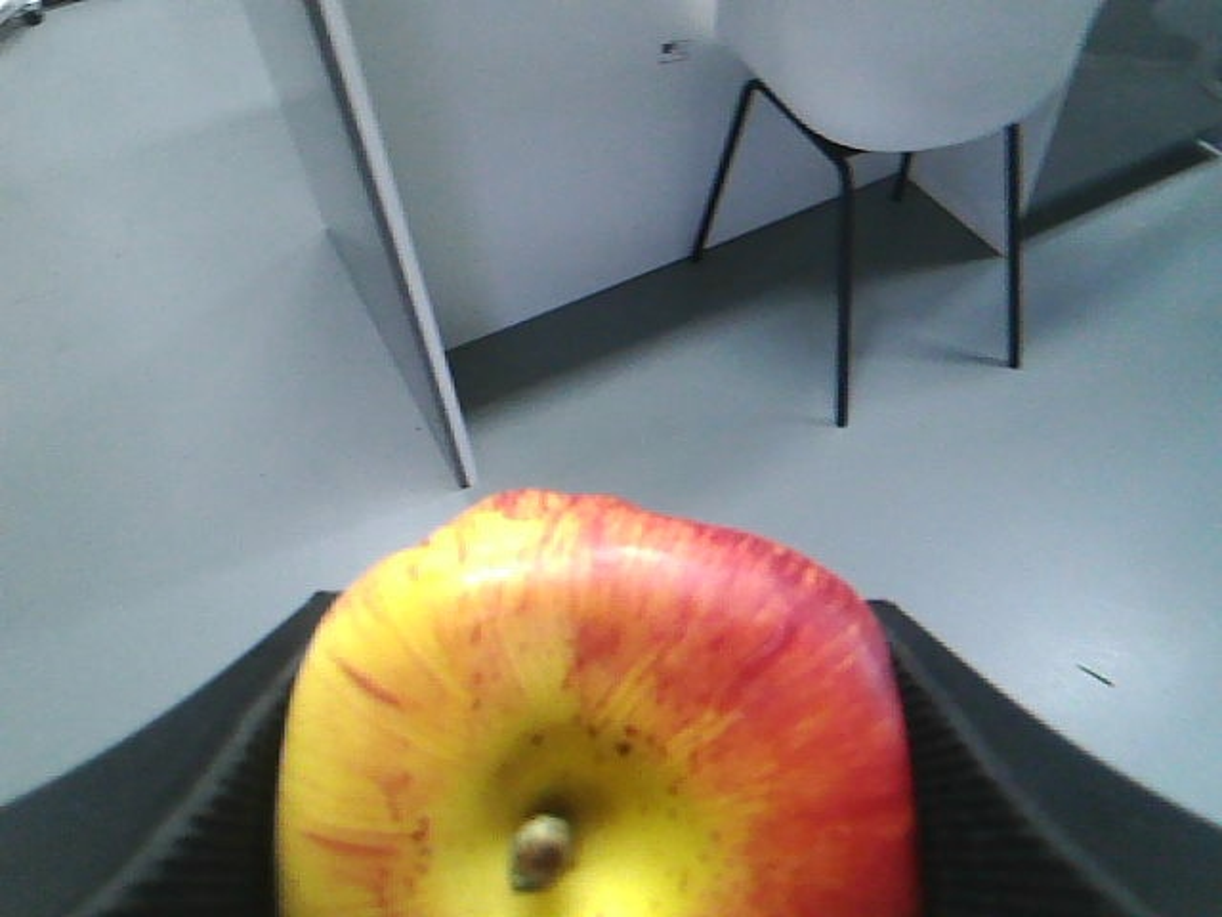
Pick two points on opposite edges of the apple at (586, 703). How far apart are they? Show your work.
Actual span ~ 5.9 cm
Endpoints: (291, 703), (898, 703)
Span in the image = 898 - 291 = 607 px
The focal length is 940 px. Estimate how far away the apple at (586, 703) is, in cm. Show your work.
Distance from the camera = focal length * actual span / span in the image = 940 * 5.9 / 607 = 9.1 cm
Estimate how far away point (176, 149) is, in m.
2.25
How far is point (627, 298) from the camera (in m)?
1.88
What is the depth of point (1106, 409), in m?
1.64
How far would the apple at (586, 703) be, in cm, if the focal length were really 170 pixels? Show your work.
Distance from the camera = focal length * actual span / span in the image = 170 * 5.9 / 607 = 1.7 cm
